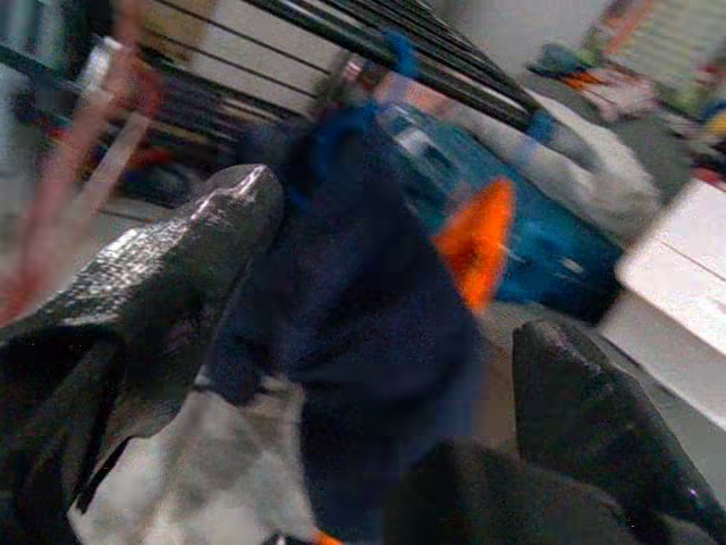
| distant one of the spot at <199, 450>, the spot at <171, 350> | the spot at <199, 450> |
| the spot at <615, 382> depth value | 75 mm |
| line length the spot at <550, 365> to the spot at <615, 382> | 14 mm |
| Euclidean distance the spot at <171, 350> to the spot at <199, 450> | 904 mm |
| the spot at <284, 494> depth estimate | 859 mm |
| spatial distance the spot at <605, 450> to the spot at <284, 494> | 905 mm |
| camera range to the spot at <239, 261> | 73 mm |
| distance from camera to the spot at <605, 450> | 70 mm |
